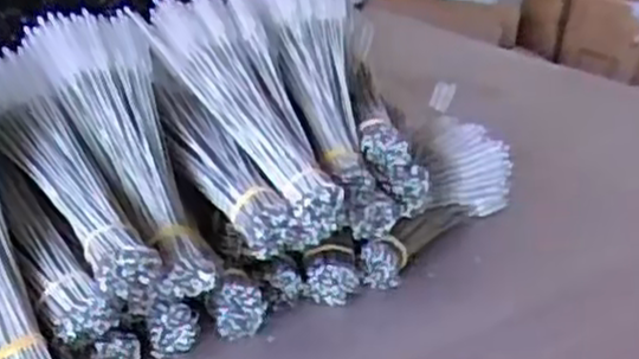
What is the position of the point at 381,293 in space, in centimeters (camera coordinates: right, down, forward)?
(4.7, 8.7, 67.7)

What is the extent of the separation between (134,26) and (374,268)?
0.261 metres

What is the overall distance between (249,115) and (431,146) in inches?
7.71

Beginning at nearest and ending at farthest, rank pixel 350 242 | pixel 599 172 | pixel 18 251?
1. pixel 18 251
2. pixel 350 242
3. pixel 599 172

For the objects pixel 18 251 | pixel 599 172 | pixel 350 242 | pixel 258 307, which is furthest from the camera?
pixel 599 172

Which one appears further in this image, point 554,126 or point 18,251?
point 554,126

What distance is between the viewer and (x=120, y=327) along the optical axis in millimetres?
555

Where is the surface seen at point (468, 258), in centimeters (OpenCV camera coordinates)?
(12.8, 6.8, 76.8)

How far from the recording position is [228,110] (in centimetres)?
67.3

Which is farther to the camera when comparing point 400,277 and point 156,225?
point 400,277

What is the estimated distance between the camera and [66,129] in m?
0.615

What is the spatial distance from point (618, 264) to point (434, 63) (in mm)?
568

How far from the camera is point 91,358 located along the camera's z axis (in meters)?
0.529

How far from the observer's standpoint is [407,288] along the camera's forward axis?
0.691 metres

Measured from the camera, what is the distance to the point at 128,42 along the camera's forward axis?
2.225ft

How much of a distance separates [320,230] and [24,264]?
0.194 meters

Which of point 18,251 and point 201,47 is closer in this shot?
point 18,251

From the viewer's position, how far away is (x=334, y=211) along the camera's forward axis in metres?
0.604

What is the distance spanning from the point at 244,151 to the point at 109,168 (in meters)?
0.101

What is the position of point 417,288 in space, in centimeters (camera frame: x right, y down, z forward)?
(7.6, 8.5, 69.6)

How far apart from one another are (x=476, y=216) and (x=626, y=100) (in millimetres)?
524

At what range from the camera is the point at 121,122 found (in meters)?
0.628

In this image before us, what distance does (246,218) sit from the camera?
0.608m
